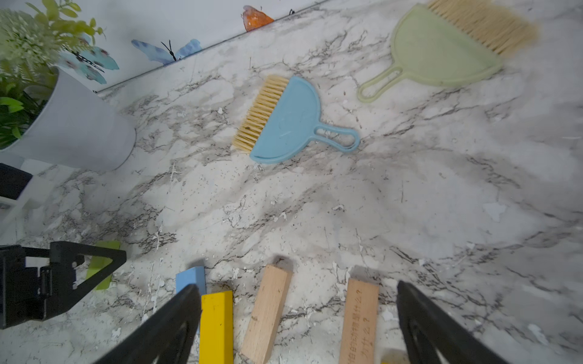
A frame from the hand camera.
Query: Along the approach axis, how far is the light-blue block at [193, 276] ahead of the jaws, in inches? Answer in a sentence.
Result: The axial distance from the jaws to the light-blue block at [193, 276] is 3.7 in.
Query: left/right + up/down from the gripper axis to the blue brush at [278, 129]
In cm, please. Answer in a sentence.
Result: The alignment correction needed for the blue brush at [278, 129] in the end effector's frame is 2.1 cm to the left and 2.6 cm up.
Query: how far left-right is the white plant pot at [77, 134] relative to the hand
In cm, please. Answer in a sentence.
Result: The side-to-side move that centers the gripper on the white plant pot at [77, 134] is 29.7 cm to the left.
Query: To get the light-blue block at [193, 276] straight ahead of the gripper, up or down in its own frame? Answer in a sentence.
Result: For pointing at the light-blue block at [193, 276], the required vertical shift in gripper coordinates is down.
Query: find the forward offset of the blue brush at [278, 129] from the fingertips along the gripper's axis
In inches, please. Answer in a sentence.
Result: The approach-axis offset between the TCP and the blue brush at [278, 129] is 7.8 in.
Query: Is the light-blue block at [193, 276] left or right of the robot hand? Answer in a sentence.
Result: Measured against the claw, the light-blue block at [193, 276] lies left.
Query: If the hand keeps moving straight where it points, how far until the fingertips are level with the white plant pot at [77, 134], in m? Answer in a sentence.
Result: The axial distance from the jaws to the white plant pot at [77, 134] is 0.210 m.
